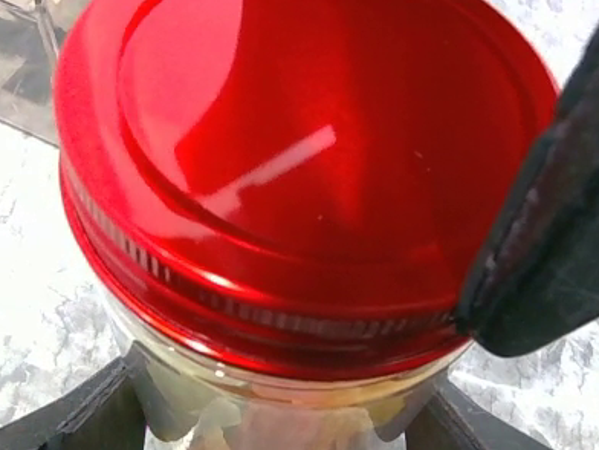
end effector tip to the red lid located at (300, 120) distance: 90 millimeters
